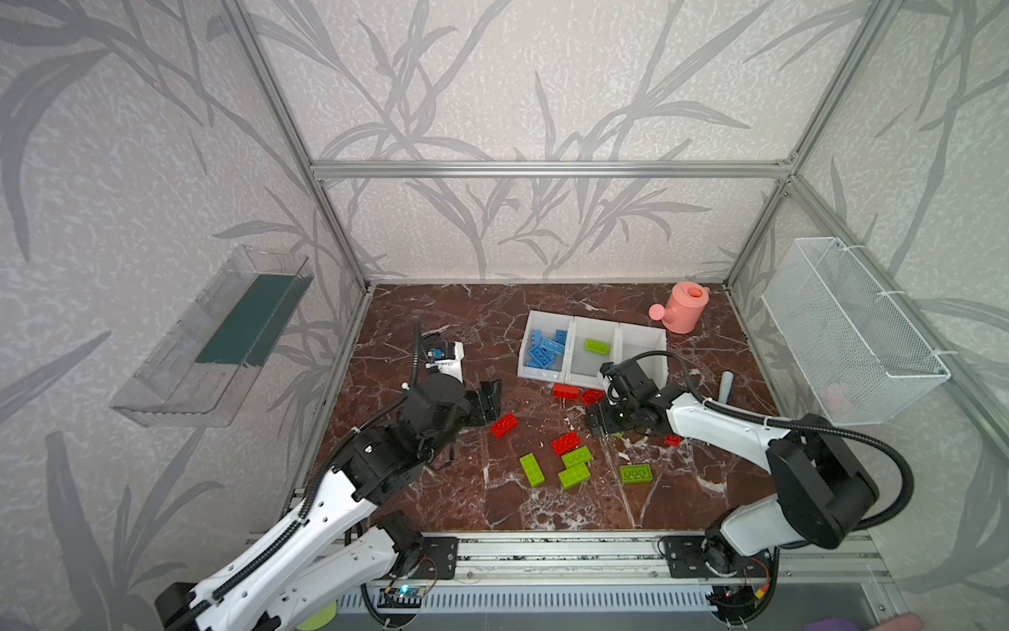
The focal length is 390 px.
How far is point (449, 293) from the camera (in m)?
1.208
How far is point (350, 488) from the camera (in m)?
0.456
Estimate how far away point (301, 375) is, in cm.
96.2
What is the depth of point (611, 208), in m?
1.076
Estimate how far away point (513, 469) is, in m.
0.860
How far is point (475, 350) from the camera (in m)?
1.070
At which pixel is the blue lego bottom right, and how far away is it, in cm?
(542, 356), 99.5 cm
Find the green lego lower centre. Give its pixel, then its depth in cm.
(576, 474), 83.9 cm
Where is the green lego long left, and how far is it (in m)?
(529, 464), 0.857 m
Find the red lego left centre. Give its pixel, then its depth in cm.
(502, 428), 90.5 cm
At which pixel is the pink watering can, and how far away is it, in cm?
(682, 313), 104.6 cm
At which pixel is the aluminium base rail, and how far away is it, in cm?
(485, 561), 76.2 cm
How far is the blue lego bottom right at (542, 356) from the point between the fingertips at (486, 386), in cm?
30.1
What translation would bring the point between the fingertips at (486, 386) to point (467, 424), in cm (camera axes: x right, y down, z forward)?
-1.7, 4.0, -10.7
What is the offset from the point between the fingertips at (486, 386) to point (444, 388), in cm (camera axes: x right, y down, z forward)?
-3.3, -3.3, -20.1
